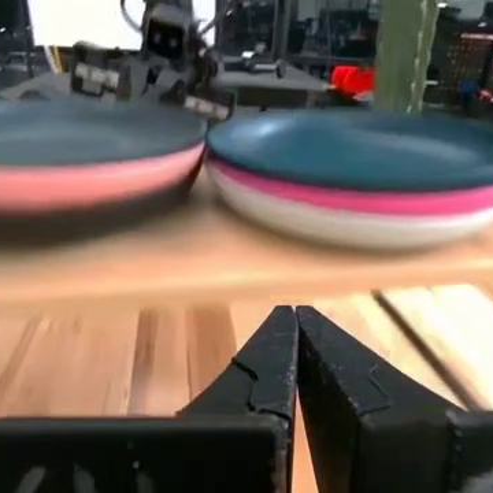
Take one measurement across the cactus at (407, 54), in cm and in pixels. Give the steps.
True span ≈ 6.5 cm
Opposite edges: (376, 51), (429, 57)
Apparent span = √((429 − 376)² + (57 − 51)²) = 53 px
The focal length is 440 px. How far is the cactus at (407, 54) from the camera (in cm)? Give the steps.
Depth = focal length × true span ÷ apparent span = 440 × 6.5 ÷ 53 = 54.0 cm
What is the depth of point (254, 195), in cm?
23.6
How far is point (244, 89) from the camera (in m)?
0.969
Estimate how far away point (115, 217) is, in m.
0.215
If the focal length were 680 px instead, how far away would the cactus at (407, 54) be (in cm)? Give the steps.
Depth = focal length × true span ÷ apparent span = 680 × 6.5 ÷ 53 = 83.4 cm
